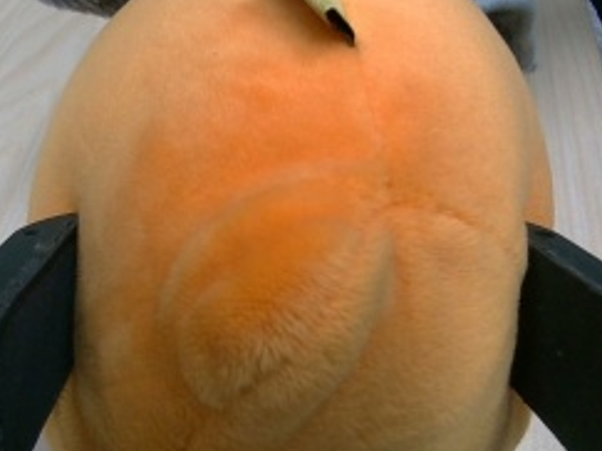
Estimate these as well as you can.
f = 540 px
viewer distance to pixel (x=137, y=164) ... 0.076 metres
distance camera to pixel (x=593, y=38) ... 0.253 metres
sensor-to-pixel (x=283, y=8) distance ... 0.079 metres
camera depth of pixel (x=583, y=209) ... 0.196 metres
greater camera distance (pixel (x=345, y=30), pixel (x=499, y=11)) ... pixel (x=499, y=11)
